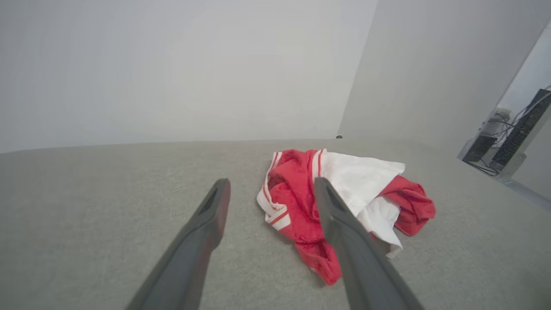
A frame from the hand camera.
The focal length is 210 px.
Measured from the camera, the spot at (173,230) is 231mm away.
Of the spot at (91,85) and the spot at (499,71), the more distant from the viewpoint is the spot at (499,71).
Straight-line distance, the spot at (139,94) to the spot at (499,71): 1422mm.
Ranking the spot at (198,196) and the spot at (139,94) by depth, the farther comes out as the spot at (139,94).
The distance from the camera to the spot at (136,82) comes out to 506mm.
